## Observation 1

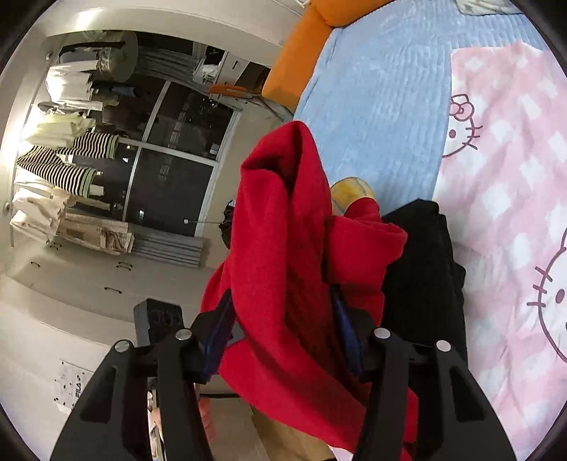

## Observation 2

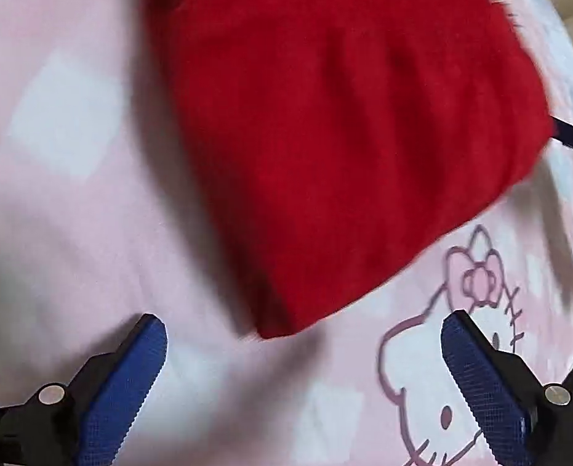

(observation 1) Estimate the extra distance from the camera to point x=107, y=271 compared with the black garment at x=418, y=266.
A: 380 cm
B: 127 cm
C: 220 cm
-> B
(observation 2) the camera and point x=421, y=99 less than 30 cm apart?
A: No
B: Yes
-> B
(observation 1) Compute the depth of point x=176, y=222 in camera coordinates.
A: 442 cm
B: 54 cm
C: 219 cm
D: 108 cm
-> C
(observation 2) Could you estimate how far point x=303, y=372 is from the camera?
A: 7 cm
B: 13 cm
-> B
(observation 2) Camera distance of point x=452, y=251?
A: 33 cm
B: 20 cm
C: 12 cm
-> B
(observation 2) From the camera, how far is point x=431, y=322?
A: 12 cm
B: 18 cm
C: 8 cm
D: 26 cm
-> B
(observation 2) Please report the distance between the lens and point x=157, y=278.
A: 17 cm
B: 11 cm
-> B
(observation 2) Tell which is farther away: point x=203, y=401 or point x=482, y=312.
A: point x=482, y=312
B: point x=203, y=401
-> A
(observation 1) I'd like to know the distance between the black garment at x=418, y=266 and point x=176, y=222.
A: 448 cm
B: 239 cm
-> B
